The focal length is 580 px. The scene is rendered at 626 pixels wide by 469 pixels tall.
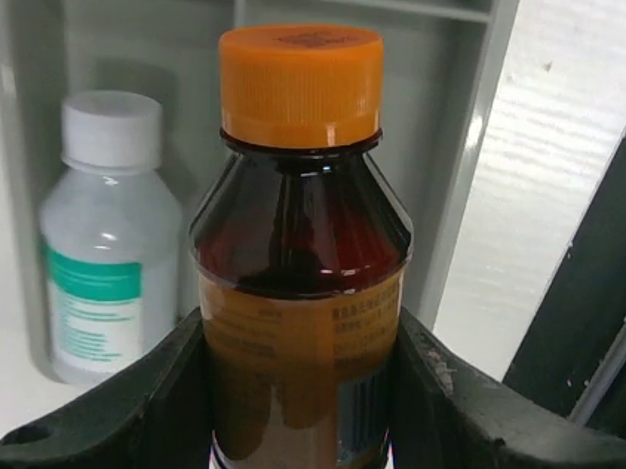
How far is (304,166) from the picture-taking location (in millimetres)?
94

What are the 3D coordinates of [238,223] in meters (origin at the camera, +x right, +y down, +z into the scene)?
(-0.013, -0.002, 0.100)

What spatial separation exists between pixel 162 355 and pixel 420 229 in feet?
0.411

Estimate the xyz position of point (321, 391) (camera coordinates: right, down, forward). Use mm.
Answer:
(2, 29, 107)

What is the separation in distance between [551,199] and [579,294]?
0.045 meters

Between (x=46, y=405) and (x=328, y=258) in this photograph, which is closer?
(x=328, y=258)

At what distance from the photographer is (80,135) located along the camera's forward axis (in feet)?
0.559

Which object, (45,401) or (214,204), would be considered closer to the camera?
(214,204)

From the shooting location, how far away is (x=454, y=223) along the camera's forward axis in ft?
0.643

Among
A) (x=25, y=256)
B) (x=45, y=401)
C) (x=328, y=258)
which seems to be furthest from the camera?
(x=45, y=401)

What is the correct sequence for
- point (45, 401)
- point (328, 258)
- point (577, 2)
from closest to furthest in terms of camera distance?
point (328, 258) → point (577, 2) → point (45, 401)

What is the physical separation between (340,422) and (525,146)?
12.7cm

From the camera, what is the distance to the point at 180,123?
0.668 feet

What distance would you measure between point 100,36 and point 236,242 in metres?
0.129

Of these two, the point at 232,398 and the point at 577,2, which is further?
the point at 577,2

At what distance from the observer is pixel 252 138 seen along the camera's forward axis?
0.094 metres

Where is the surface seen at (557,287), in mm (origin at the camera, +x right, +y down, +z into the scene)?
(94, 20, 223)

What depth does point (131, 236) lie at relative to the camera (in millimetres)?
179

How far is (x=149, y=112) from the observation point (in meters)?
0.176

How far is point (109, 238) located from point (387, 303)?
10.5 centimetres

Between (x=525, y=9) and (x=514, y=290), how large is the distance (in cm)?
10.2

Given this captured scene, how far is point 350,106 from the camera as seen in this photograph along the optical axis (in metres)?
0.092

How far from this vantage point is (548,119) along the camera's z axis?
7.57 inches
